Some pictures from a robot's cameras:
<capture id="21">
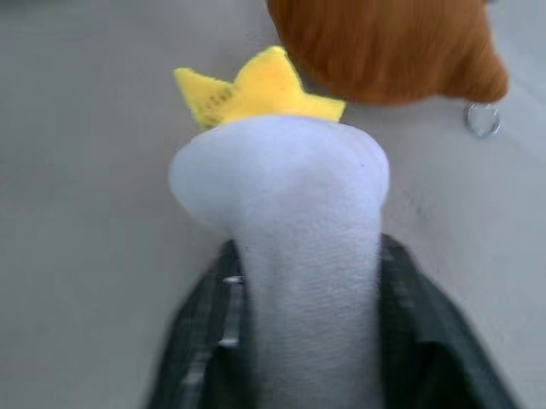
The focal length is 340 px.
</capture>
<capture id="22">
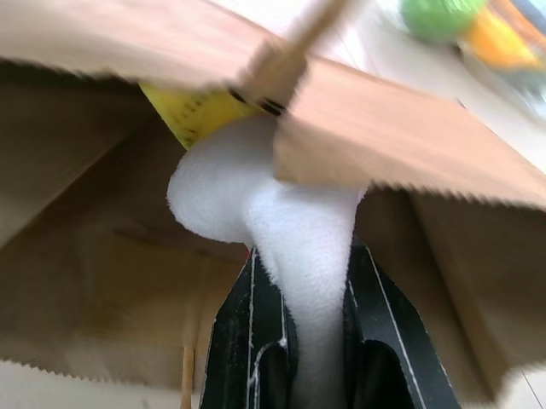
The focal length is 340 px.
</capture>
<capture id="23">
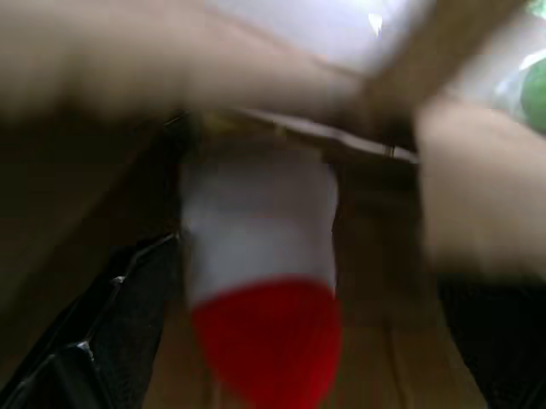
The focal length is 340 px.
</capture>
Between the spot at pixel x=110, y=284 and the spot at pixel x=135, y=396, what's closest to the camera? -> spot at pixel x=110, y=284
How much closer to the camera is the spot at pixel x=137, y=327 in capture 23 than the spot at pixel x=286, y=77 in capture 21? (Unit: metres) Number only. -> 0.027
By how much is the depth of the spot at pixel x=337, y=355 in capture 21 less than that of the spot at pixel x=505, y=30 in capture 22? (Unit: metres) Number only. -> 0.243
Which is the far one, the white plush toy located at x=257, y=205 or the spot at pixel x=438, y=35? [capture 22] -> spot at pixel x=438, y=35
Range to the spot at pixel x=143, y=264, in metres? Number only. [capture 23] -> 0.076
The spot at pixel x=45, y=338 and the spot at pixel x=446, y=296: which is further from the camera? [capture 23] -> spot at pixel x=446, y=296
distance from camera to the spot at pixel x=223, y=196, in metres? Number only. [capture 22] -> 0.082
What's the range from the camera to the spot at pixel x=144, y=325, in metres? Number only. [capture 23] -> 0.075
